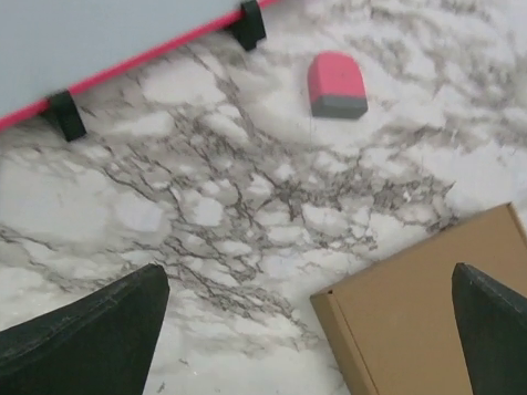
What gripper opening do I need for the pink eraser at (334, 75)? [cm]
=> 4.5
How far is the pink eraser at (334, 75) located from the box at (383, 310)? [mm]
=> 189
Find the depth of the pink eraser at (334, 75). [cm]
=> 38.6
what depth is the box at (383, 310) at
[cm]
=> 33.8
